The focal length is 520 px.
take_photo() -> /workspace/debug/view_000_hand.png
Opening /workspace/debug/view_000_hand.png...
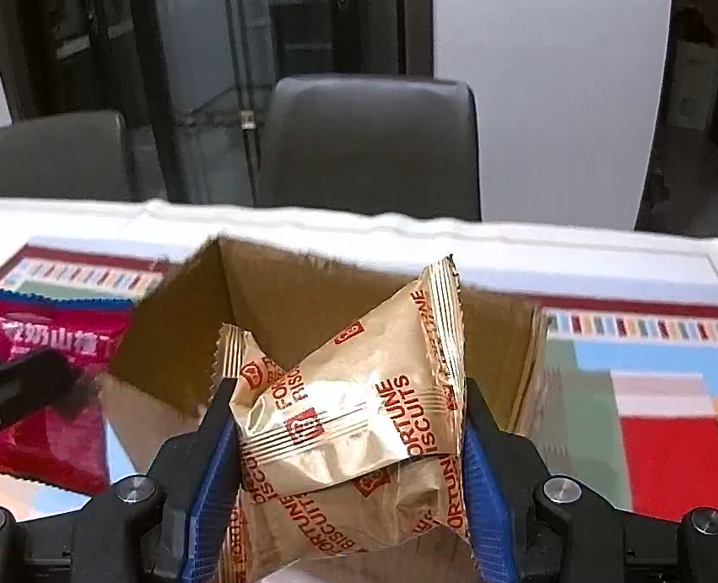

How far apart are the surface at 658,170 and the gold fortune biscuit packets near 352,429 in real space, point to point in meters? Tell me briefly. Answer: roughly 2.620 m
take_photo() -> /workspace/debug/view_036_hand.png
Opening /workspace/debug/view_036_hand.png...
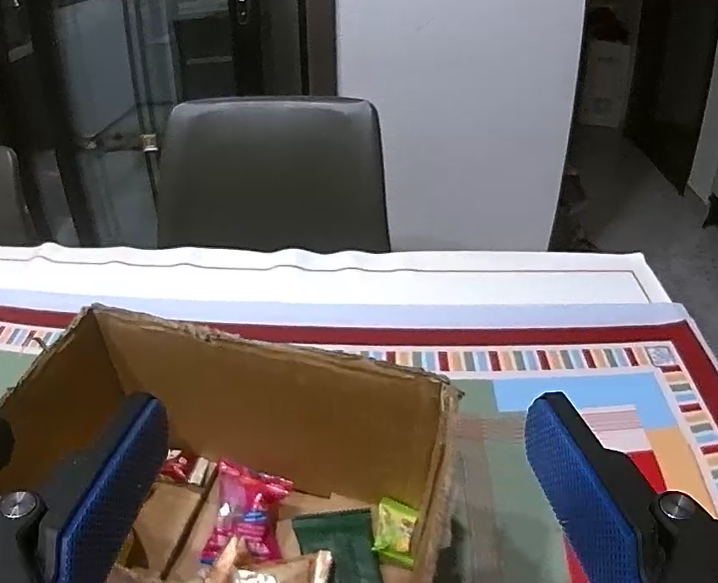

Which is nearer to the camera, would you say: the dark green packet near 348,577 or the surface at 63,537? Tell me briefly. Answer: The surface at 63,537 sits closer.
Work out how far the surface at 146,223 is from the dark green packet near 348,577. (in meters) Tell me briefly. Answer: Around 1.570 m, point to point.
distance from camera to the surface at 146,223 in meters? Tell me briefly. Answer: The depth is 1.637 m.
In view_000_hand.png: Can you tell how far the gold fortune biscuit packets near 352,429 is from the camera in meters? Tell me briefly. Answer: Around 0.101 m.
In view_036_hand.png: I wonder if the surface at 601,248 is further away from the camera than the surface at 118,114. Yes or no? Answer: yes
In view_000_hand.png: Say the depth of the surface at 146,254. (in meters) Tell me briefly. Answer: Around 0.633 m.
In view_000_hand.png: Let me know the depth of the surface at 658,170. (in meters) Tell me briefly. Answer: 2.191 m from the camera.
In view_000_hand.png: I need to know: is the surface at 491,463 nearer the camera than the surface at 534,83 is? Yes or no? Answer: yes
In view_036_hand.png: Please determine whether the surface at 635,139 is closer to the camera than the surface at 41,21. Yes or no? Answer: no
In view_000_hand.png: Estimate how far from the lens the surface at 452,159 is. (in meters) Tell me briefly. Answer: 0.831 m or so.
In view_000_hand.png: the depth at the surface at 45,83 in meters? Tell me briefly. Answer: Estimated at 1.681 m.
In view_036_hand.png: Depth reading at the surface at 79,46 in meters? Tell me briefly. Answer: Roughly 1.263 m.
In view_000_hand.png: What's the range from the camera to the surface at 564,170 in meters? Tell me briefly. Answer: That's 1.290 m.
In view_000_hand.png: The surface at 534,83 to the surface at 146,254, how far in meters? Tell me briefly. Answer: Approximately 1.005 m.
